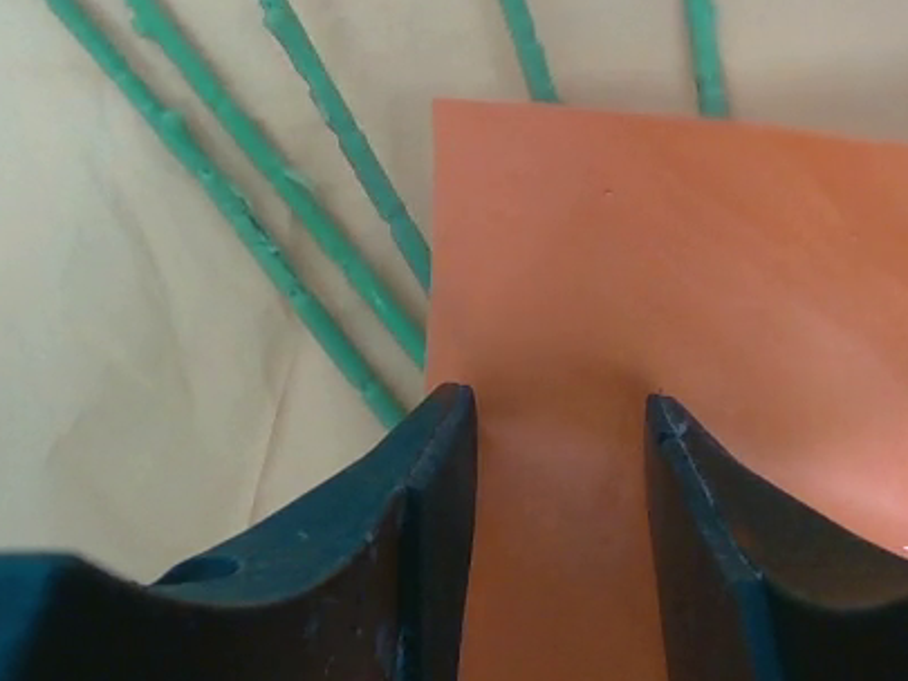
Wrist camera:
Operator: If the robot kept only the right half of the image, would the green stems at <292, 32> still be visible?
Robot: no
Operator: The paper at <850, 321> sits toward which compass direction, east or west, if this photo was taken with the camera level and looking south?
Robot: west
Operator: To reach the green stems at <292, 32> from the image centre, should the gripper move away from or towards the image's right edge?
Robot: away from
